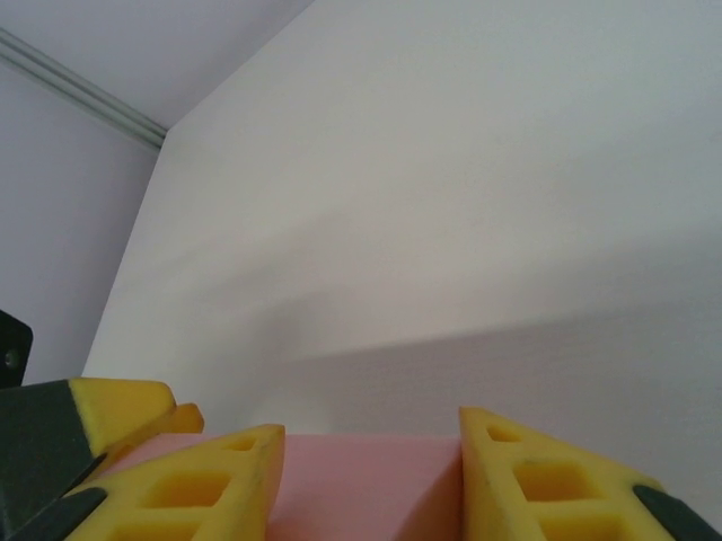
Depth of the spot at pixel (575, 370) from the viewer in cm? Tell me briefly.
It's roughly 17.4 centimetres from the lens.
Depth of the spot at pixel (542, 333) from the viewer in cm? Tell me briefly.
It's roughly 18.9 centimetres from the lens.
Depth of the spot at pixel (271, 348) from the viewer in cm? Tell me briefly.
It's roughly 31.6 centimetres from the lens.
Depth of the spot at pixel (165, 233) from the viewer in cm? Tell me briefly.
It's roughly 55.7 centimetres from the lens.
